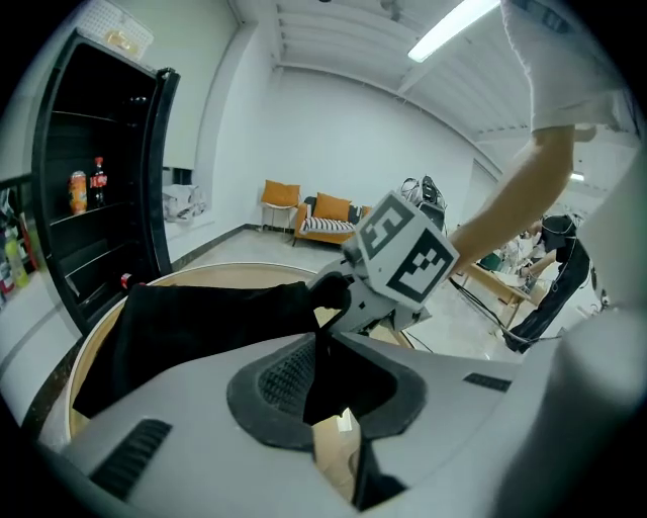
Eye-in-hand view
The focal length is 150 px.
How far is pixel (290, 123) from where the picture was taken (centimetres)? 179.8cm
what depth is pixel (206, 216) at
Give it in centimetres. 120.5cm
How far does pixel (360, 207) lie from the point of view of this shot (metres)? 2.403m
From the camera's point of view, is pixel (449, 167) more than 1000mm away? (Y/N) Y
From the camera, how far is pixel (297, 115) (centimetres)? 176.4cm
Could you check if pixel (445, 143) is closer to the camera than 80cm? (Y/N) N
